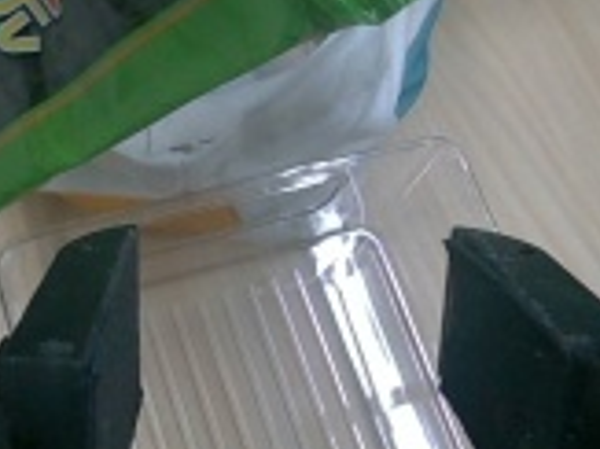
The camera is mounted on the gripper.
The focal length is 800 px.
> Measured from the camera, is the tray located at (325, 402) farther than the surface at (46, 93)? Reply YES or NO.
YES
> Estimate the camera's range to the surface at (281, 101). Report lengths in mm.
Approximately 235 millimeters.
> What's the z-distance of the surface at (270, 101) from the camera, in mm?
231 millimeters or so.
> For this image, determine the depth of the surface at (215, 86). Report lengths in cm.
It's about 12.8 centimeters away.
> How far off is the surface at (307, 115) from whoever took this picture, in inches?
The depth is 9.8 inches.
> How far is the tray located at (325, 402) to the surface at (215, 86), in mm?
I get 204 millimeters.
